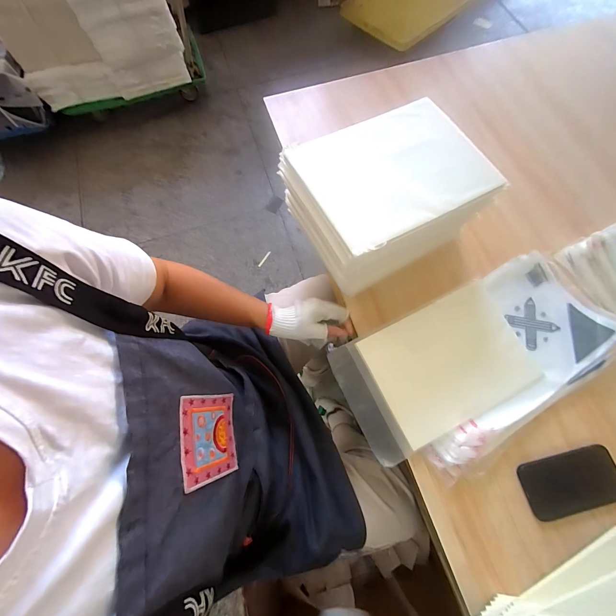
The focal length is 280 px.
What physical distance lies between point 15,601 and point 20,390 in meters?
0.097

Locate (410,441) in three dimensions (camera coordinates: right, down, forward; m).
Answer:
(0.160, 0.209, 0.436)

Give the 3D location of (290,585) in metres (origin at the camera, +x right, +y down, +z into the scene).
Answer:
(-0.061, 0.934, 0.941)

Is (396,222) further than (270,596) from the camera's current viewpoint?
No

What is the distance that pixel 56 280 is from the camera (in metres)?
0.196

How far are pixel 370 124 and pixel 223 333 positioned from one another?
421 millimetres

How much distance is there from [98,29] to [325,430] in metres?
1.838

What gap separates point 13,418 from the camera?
0.147 m

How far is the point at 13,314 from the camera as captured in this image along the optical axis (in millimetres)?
169

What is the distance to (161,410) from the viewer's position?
24.0 cm

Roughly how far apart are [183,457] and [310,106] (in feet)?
2.510

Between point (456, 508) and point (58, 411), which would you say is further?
point (456, 508)

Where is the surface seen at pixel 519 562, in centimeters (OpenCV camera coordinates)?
(29.8, 35.8, 39.3)

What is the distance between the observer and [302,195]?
0.404 metres

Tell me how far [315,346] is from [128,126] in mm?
1814

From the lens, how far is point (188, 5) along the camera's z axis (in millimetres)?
1710

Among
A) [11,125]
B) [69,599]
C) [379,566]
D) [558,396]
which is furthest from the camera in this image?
[11,125]

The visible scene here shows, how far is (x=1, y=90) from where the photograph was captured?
1230mm

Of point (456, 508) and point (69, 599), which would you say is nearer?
point (69, 599)

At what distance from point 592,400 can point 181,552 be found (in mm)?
618

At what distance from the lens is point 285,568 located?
459 millimetres

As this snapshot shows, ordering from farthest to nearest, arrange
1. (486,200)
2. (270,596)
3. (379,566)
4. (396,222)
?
(379,566)
(270,596)
(486,200)
(396,222)

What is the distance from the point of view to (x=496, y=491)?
1.361ft
